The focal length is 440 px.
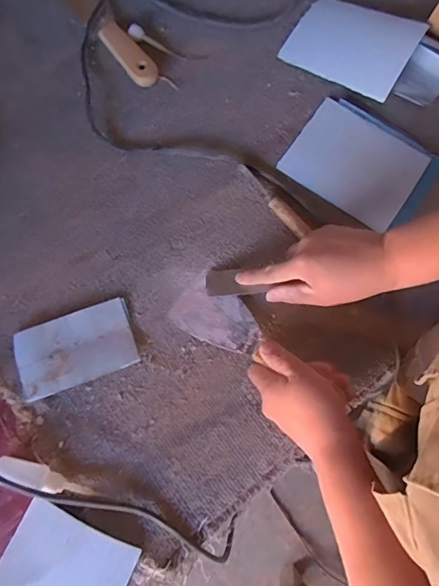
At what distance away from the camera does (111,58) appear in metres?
0.514

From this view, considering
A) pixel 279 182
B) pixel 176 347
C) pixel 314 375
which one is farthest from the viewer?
pixel 279 182

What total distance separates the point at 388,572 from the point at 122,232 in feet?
1.209

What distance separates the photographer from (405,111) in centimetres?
52.8

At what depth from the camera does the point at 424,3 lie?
0.577 metres

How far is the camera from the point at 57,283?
0.451 meters

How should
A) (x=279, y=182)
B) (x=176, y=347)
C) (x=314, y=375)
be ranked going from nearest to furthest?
(x=314, y=375)
(x=176, y=347)
(x=279, y=182)

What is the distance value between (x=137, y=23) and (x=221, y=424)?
1.534ft

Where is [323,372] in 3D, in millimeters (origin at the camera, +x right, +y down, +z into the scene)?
(96, 74, 420)

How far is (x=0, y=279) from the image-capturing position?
448 mm

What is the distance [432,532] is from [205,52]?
522 mm

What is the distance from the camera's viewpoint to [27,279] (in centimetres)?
45.0

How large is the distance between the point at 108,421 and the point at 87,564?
0.398 ft

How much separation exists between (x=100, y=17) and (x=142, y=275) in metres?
0.326

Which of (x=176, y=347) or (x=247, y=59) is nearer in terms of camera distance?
(x=176, y=347)

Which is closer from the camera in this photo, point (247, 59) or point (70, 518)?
point (70, 518)

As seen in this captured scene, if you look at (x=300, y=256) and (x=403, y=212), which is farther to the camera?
(x=403, y=212)

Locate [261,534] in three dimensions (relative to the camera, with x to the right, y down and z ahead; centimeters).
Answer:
(10.2, 59.1, 111.1)

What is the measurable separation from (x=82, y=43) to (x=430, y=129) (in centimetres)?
42.3

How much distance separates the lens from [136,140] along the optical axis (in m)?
0.497

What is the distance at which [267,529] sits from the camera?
1114mm

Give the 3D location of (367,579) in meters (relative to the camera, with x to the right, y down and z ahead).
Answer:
(0.096, 0.185, 0.297)

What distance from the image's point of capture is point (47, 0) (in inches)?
20.80
